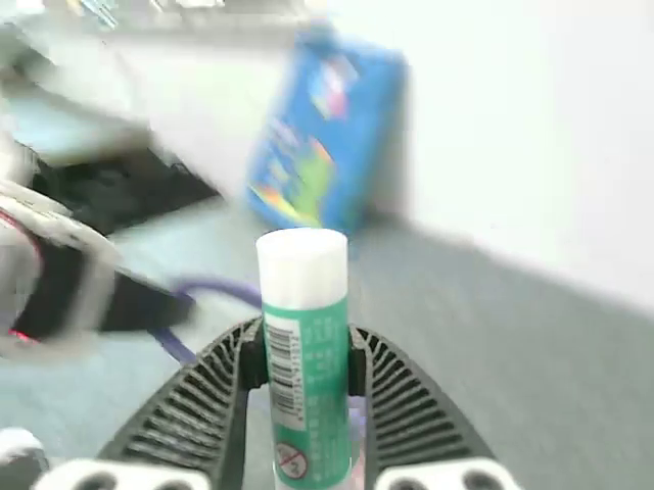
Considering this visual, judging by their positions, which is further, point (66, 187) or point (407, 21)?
point (66, 187)

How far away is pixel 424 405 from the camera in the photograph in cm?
9.6

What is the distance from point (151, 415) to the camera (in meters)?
0.086

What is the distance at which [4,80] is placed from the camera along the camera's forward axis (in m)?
1.937

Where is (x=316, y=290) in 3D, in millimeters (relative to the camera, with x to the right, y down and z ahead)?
(-5, 11, 111)

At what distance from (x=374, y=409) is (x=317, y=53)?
0.666 metres

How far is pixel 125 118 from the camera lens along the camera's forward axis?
1328mm

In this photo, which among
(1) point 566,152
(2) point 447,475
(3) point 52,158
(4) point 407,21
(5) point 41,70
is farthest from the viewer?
(5) point 41,70

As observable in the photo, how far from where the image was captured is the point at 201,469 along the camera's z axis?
7.5 centimetres

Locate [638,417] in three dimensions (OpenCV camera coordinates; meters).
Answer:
(0.236, 0.135, 0.362)

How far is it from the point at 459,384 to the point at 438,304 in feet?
0.391

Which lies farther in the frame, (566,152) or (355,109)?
(355,109)

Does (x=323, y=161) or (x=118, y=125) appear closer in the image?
(x=323, y=161)

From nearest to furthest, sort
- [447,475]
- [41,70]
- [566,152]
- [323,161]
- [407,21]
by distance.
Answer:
[447,475] → [566,152] → [407,21] → [323,161] → [41,70]

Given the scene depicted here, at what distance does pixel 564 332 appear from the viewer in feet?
1.506

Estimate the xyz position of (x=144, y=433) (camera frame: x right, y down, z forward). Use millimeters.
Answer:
(-34, 33, 82)

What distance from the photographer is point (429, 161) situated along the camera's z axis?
0.607 metres

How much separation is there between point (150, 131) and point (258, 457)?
1080 mm

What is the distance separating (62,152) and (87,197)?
13.5 centimetres

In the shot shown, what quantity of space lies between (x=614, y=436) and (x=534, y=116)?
1.031ft

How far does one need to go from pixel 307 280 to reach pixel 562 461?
1.035 ft

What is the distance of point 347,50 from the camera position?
2.108 feet

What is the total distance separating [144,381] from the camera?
0.431m
